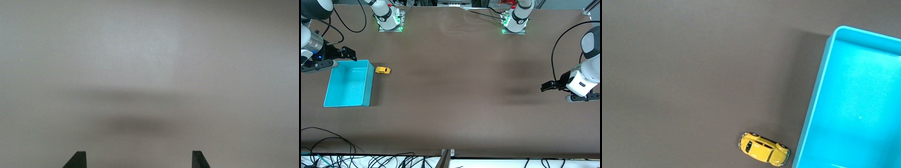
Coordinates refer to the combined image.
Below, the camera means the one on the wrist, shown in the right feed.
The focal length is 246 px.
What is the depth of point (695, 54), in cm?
51.1
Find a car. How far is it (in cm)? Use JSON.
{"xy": [764, 149], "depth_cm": 51.8}
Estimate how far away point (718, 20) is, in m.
0.493
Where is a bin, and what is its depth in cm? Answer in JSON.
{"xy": [811, 116], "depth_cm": 42.3}
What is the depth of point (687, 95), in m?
0.533
